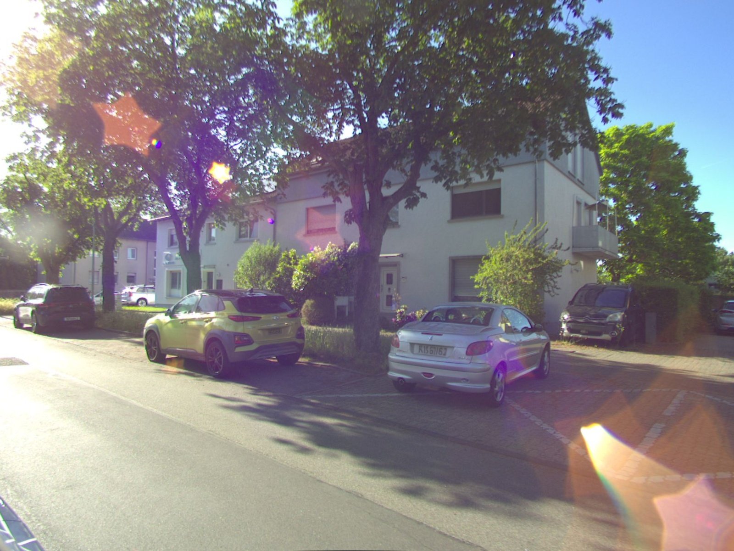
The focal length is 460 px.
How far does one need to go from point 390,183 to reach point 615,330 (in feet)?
23.9

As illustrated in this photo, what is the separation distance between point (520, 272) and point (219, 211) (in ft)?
35.9

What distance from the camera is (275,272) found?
2150 centimetres

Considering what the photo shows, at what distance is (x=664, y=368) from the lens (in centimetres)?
943

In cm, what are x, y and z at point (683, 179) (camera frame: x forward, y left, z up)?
(2643, -1788, 526)

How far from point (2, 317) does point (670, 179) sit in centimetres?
3700

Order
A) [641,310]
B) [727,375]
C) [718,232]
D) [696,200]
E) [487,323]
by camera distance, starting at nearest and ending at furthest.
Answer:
[487,323], [727,375], [641,310], [718,232], [696,200]

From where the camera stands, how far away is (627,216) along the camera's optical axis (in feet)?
81.7

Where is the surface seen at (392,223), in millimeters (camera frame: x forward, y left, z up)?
(10341, -568, 1126)

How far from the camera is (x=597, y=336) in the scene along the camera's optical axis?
12641 mm

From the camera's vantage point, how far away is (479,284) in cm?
1756

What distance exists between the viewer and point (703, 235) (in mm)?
26778

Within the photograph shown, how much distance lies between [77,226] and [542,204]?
74.2 ft

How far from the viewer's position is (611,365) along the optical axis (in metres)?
9.71

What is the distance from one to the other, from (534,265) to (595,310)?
2291 mm

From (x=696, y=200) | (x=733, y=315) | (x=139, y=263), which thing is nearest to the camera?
(x=733, y=315)

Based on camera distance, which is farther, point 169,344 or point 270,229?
point 270,229

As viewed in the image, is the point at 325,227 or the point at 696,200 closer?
the point at 325,227

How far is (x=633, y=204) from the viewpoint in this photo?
26.4m

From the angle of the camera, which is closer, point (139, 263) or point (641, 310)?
point (641, 310)

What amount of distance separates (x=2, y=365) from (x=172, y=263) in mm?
22737

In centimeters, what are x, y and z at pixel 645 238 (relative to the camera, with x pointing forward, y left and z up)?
(2613, -1557, 204)

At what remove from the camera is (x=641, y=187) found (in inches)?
1007
